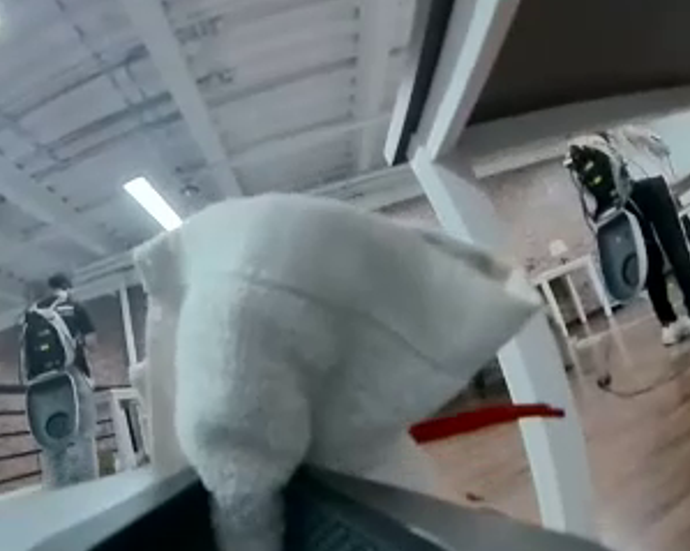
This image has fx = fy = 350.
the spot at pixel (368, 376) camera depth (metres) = 0.1
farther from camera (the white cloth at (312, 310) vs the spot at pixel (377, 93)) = spot at pixel (377, 93)
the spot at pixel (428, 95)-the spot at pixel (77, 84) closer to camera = spot at pixel (428, 95)
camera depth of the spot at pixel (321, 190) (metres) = 4.3
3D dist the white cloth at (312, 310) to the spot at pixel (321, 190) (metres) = 4.4
